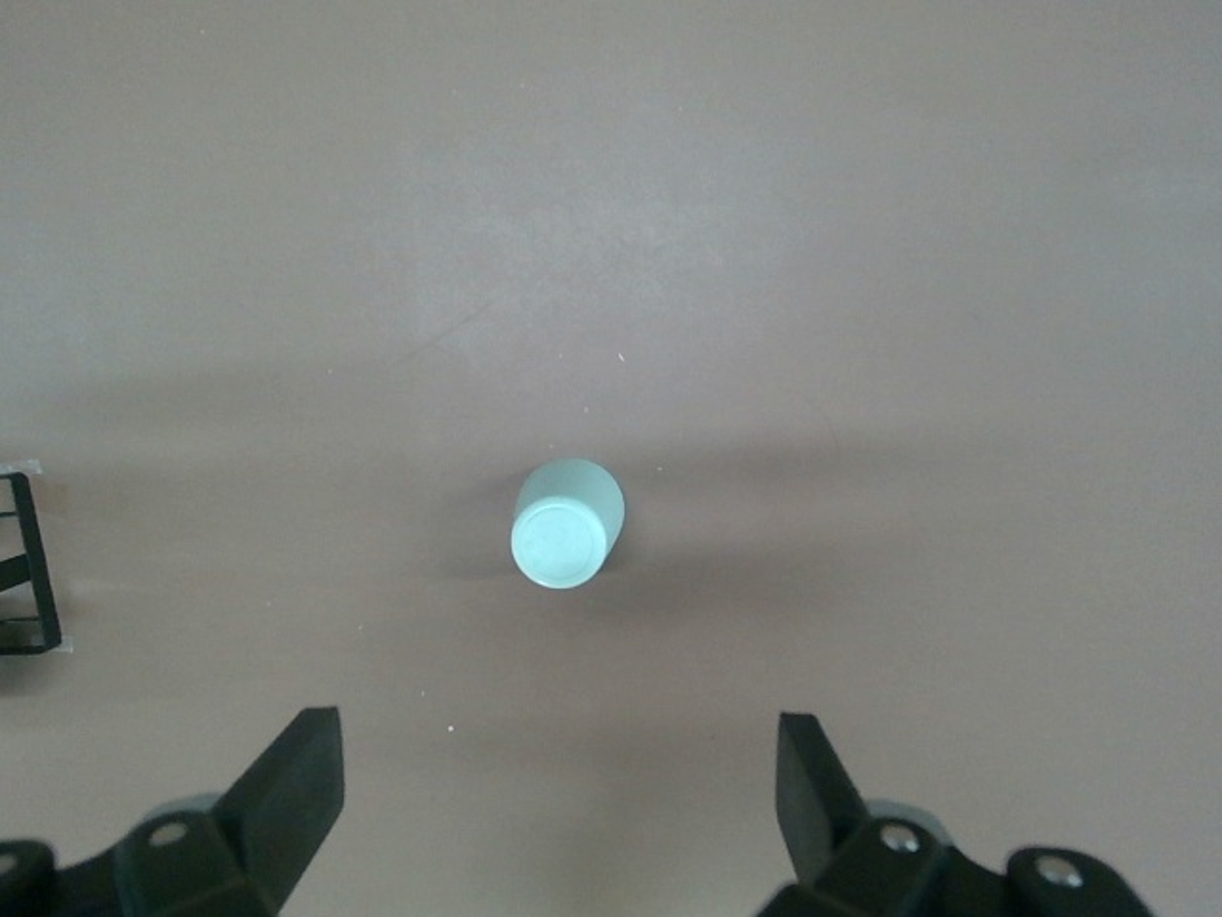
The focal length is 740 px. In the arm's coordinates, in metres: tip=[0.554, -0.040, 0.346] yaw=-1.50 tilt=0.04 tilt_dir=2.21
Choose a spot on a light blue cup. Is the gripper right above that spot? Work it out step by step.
Light blue cup: at (569, 501)
Going straight down, the gripper lands at: (611, 483)
Gap right in the image ≈ -0.022 m
Gap up in the image ≈ 0.001 m
Image right, in the arm's axes = (cos(yaw), sin(yaw)) = (cos(-1.50), sin(-1.50)) = (0.071, -0.997)
Image up, in the arm's axes = (-sin(yaw), cos(yaw)) = (0.997, 0.071)
Move = gap right · image right + gap up · image up = -0.022 · (0.071, -0.997) + 0.001 · (0.997, 0.071) = (-0.001, 0.022) m
Target = tip + move = (0.554, -0.040) + (-0.001, 0.022) = (0.553, -0.018) m
Length of the move = √((-0.001)² + 0.022²) = 0.022 m
Lined up (within 0.02 m)? 0.022 ≥ 0.02, so no
